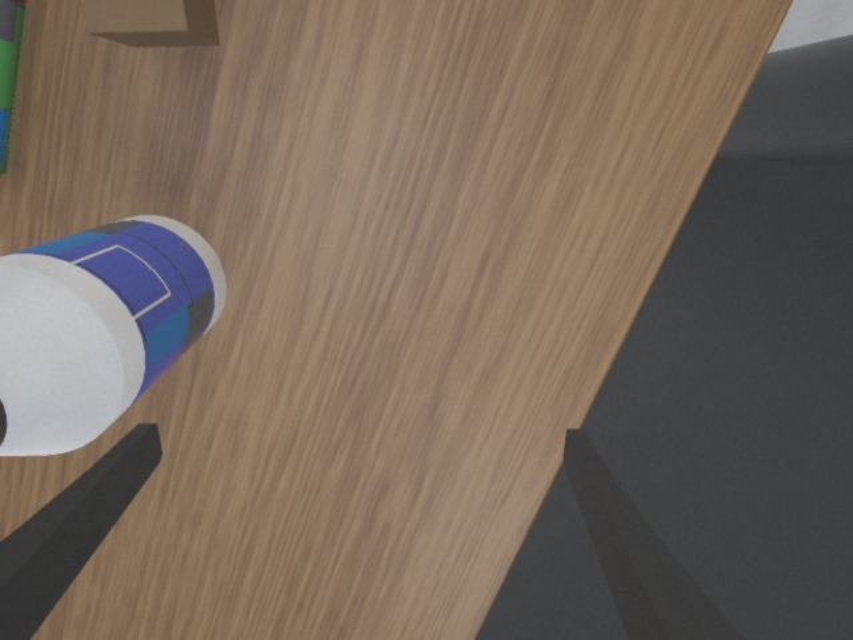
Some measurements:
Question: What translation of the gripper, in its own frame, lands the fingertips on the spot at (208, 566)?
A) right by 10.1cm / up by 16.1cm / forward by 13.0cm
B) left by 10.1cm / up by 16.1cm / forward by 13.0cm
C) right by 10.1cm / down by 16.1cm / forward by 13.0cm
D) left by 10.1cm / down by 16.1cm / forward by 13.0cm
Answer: D

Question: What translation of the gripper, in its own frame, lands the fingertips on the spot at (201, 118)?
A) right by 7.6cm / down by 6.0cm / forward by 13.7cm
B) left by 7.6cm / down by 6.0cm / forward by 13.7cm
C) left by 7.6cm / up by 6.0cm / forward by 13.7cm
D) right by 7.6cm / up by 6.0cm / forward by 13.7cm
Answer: C

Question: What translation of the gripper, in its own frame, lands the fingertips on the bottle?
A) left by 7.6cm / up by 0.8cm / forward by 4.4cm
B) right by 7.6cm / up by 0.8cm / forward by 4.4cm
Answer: A

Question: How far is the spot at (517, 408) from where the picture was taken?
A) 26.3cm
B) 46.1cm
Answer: A

